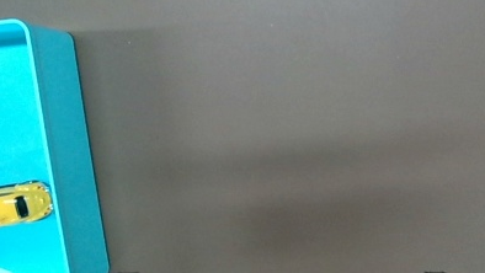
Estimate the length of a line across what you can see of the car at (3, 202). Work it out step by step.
Real span ≈ 4.6 cm
Opposite edges: (1, 187), (8, 226)
Span in pixels = √((8 − 1)² + (226 − 187)²) = 40 px
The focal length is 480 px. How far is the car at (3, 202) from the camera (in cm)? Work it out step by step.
Distance = focal length × real span ÷ span in pixels = 480 × 4.6 ÷ 40 = 55.2 cm
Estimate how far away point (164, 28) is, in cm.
55.2
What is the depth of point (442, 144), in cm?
56.6
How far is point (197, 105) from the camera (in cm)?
56.3
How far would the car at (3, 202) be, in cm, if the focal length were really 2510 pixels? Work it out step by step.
Distance = focal length × real span ÷ span in pixels = 2510 × 4.6 ÷ 40 = 288.6 cm
